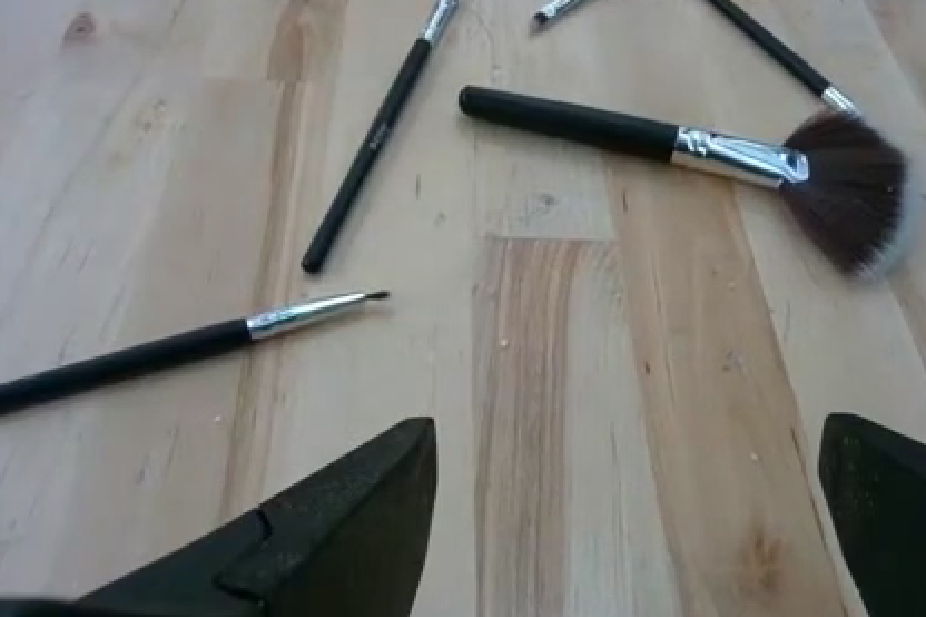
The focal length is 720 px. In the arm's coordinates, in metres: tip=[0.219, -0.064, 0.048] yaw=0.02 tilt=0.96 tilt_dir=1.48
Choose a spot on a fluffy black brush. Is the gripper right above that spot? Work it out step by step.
Fluffy black brush: at (860, 183)
Going straight down, the gripper lands at: (570, 560)
Gap right in the image ~ 0.090 m
Gap up in the image ~ 0.116 m
Image right, in the arm's axes = (cos(yaw), sin(yaw)) = (cos(0.02), sin(0.02)) = (1.000, 0.020)
Image up, in the arm's axes = (-sin(yaw), cos(yaw)) = (-0.020, 1.000)
Move = gap right * image right + gap up * image up = 0.090 * (1.000, 0.020) + 0.116 * (-0.020, 1.000) = (0.088, 0.118) m
New position = tip + move = (0.219, -0.064) + (0.088, 0.118) = (0.307, 0.054) m
Length of the move = sqrt(0.088**2 + 0.118**2) = 0.147 m
Lined up (within 0.02 m)? 0.147 >= 0.02, so no
